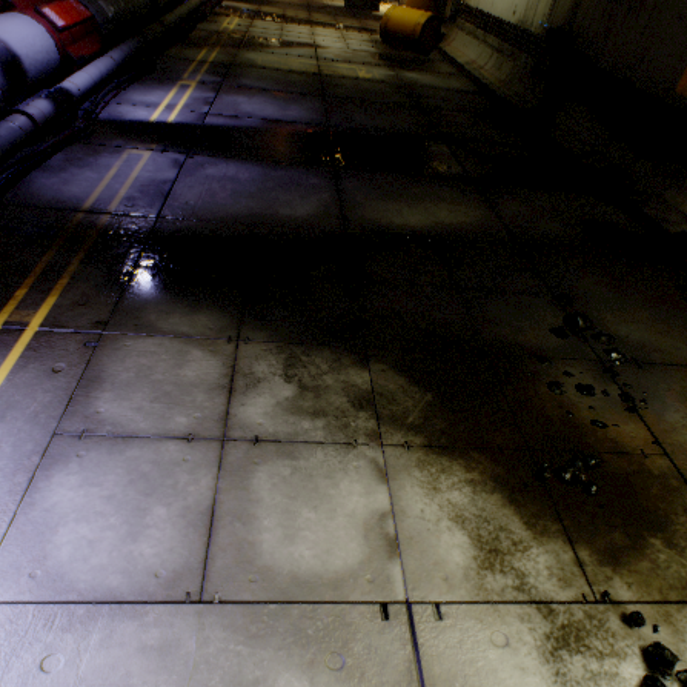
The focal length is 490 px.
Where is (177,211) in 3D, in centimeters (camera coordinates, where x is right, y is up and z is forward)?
(-136, 106, 404)

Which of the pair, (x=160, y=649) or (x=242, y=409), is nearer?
(x=160, y=649)

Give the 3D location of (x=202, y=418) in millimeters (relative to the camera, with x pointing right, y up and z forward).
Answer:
(-688, -372, 2335)

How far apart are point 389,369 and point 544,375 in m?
0.94

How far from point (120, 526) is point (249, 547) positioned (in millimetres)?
512

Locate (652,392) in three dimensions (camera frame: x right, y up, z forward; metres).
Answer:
(1.82, -0.31, 2.97)

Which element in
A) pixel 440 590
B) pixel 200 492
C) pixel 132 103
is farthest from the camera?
pixel 132 103

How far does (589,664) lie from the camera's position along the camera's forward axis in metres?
1.69

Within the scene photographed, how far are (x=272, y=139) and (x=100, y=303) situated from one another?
3.58m

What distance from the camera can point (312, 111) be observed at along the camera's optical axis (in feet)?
22.7

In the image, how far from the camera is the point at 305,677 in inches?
60.2

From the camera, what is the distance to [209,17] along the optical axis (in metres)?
12.5

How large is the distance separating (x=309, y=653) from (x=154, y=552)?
0.68 metres

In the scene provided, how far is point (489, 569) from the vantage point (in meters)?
1.92

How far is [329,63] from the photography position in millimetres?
9710

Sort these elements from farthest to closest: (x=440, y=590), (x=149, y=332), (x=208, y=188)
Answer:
1. (x=208, y=188)
2. (x=149, y=332)
3. (x=440, y=590)

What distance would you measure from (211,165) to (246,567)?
416cm

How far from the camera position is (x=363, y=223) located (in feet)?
14.1

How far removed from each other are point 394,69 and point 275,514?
398 inches

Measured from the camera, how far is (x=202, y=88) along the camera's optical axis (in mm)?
7154

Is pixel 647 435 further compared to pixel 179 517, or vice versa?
pixel 647 435

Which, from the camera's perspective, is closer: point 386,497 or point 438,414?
point 386,497

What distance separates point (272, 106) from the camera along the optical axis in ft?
22.5
